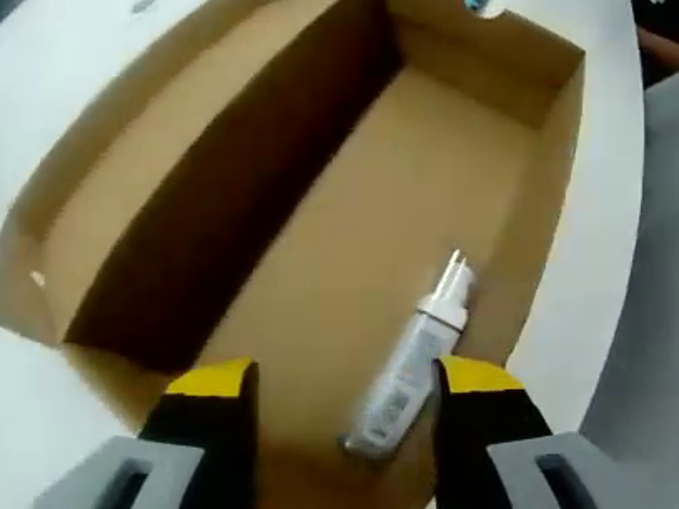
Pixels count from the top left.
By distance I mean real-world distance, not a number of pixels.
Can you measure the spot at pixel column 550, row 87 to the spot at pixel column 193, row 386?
263 mm
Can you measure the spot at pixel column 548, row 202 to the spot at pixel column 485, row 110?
134 mm
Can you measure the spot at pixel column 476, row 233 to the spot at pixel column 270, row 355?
148 mm
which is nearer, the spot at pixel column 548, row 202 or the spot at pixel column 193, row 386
the spot at pixel column 193, row 386
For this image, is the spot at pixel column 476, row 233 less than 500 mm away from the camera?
yep
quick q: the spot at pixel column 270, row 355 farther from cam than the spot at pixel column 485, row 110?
nope
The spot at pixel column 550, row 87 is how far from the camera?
193 mm
